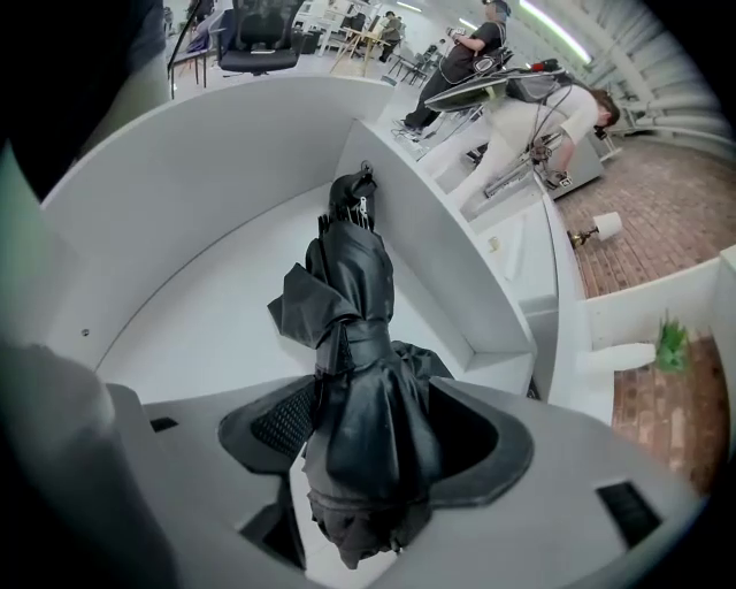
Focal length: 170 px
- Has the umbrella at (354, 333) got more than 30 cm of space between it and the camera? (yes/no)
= No.
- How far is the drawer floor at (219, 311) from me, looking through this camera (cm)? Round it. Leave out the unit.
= 12
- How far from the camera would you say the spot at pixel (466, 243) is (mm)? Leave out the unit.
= 134
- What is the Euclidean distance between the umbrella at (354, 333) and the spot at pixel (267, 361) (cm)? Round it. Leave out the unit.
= 8
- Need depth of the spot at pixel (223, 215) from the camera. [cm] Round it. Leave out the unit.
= 11
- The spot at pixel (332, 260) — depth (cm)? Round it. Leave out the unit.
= 11
